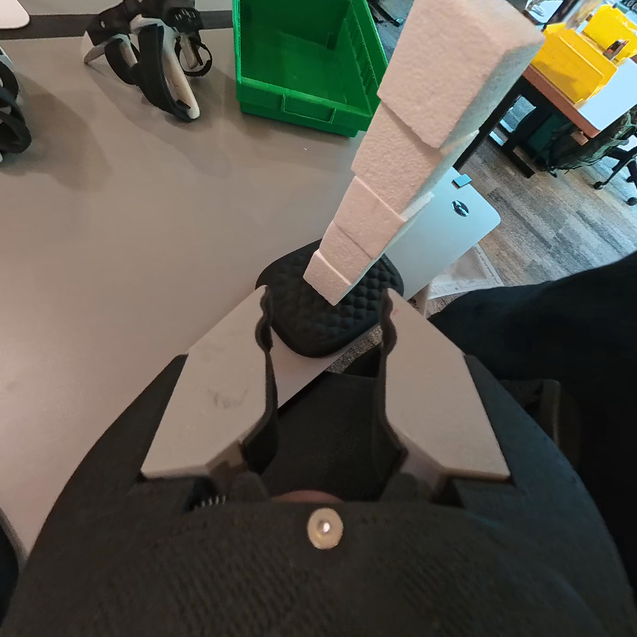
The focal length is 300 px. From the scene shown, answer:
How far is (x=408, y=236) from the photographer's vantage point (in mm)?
453

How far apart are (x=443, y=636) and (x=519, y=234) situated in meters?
2.339

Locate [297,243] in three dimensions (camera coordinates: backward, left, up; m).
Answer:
(-0.388, 0.025, 0.097)

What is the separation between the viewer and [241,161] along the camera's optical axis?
0.417 metres

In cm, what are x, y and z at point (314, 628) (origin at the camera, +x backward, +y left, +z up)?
(-4.0, 0.0, -4.1)

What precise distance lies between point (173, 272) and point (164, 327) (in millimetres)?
64

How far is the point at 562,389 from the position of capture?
0.445ft

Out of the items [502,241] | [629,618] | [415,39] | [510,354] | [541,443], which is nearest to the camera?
[629,618]

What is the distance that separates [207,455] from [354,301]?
29.8cm

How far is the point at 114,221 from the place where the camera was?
33.0 centimetres

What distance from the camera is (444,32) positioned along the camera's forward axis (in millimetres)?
132

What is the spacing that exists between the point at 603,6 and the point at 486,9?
2.490 m

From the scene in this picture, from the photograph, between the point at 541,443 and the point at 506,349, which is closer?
the point at 541,443

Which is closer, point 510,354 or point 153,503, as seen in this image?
point 153,503

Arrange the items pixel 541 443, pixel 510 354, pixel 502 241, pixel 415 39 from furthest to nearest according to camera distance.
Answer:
1. pixel 502 241
2. pixel 510 354
3. pixel 415 39
4. pixel 541 443

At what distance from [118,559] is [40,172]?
427 millimetres

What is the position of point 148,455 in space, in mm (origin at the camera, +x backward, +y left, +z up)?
(-66, 36, -29)

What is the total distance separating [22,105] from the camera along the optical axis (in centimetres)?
35.5

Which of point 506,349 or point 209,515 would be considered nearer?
point 209,515

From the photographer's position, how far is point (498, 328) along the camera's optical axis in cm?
25.3

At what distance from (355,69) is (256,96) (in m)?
0.220

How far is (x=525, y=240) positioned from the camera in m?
1.896

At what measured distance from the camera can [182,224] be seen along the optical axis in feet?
1.154
